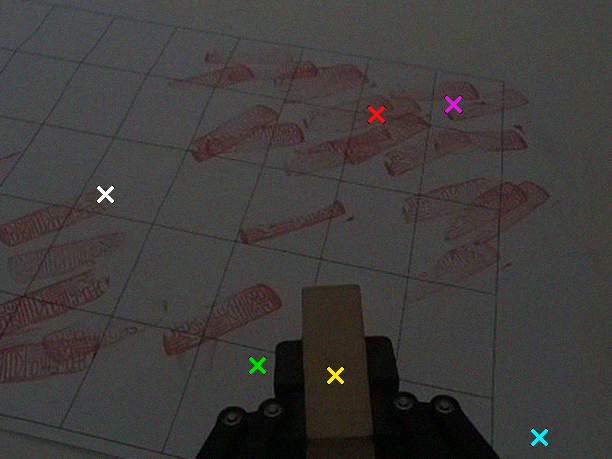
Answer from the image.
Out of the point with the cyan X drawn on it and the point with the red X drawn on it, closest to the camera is the point with the cyan X drawn on it.
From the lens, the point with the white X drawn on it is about 23.0 cm away.
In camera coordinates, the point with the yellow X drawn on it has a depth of 15.9 cm.
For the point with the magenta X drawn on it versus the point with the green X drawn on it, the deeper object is the point with the magenta X drawn on it.
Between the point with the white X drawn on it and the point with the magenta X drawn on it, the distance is 15.8 cm.
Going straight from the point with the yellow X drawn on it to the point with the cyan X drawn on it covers 7.6 cm.
